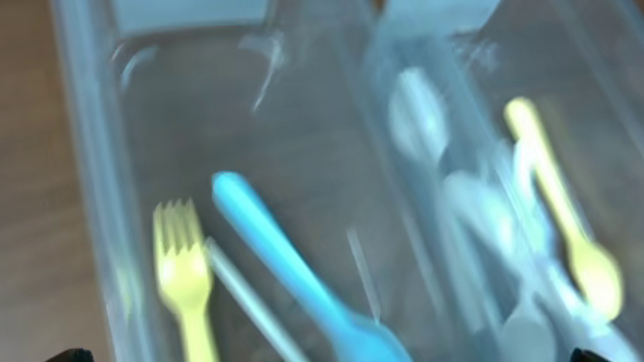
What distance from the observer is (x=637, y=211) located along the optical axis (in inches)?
13.52

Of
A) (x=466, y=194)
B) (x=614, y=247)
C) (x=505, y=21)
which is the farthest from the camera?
(x=505, y=21)

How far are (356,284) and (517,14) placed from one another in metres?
0.268

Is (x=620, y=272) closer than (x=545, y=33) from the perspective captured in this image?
Yes

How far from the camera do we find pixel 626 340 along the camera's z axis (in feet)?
0.987

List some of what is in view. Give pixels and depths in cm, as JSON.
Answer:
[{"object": "blue utensil", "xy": [302, 281], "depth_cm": 27.3}]

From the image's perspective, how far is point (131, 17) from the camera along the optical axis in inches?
11.32

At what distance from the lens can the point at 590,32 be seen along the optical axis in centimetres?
40.8

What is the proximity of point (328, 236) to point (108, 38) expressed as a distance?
0.593ft

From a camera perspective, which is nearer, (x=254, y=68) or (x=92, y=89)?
(x=92, y=89)

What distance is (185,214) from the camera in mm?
273

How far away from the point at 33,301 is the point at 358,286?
16.8 cm

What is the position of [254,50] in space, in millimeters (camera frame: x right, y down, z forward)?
(-44, -86, 326)

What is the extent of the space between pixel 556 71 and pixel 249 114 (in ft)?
0.804

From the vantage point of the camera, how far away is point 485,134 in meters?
0.331

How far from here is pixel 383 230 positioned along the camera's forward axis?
0.296 metres

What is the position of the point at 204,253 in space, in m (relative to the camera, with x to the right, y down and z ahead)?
(-0.063, 0.039, 0.263)

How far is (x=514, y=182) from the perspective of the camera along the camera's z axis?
32.1cm
